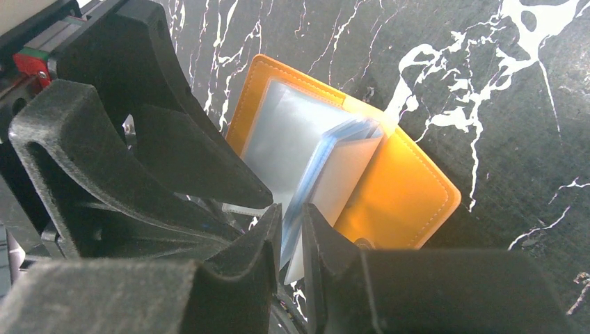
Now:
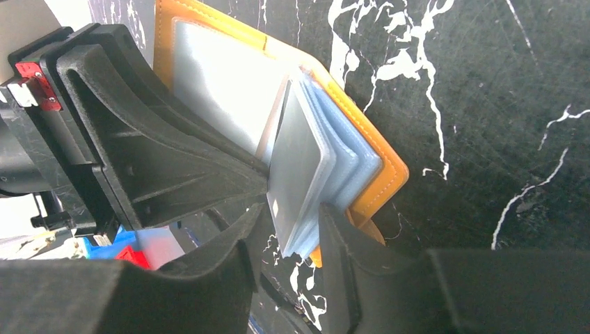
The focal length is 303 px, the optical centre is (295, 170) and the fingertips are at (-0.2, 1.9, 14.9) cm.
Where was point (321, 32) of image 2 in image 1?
[388, 73]
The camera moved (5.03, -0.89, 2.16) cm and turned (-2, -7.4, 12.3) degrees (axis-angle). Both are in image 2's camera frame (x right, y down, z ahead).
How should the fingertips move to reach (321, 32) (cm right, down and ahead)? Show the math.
In image 1: (388, 73)
Lens distortion: small
Corrected for the turn = (388, 73) rotated by (2, 7.4, -12.3) degrees = (408, 33)
Disparity in x = 408 − 321 = 87 px
Pixels from centre = 408 − 295 = 113 px
Depth = (focal length × move right − pixels from centre × move ahead) / disparity = (303 × 5.03 − 113 × 2.16) / 87 = (1524.09 − 244.08) / 87 = 1280.01 / 87 = 14.7 cm
Right of the camera = (x − centre x) × depth / focal length = (321 − 295) × 14.7 / 303 = 1.3 cm
Down from the camera = (y − centre y) × depth / focal length = (32 − 170) × 14.7 / 303 = -6.7 cm
Offset = (right, down, depth) − fingertips = (1.3, -6.7, 14.7) − (-0.2, 1.9, 14.9) = (1.5, -8.6, -0.2) cm
If I closed now, would that point be between the fingertips? no
